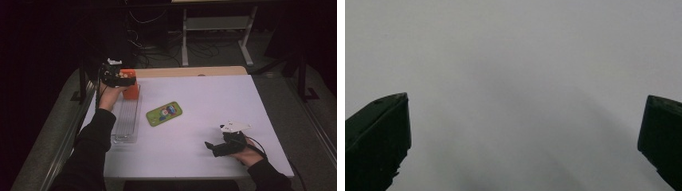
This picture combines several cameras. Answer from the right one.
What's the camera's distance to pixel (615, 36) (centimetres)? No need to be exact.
19
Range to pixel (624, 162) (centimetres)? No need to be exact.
13
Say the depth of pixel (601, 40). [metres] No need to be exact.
0.18
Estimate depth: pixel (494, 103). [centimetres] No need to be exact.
15
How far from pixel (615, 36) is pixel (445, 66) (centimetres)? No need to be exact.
13
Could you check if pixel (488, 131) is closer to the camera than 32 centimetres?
yes
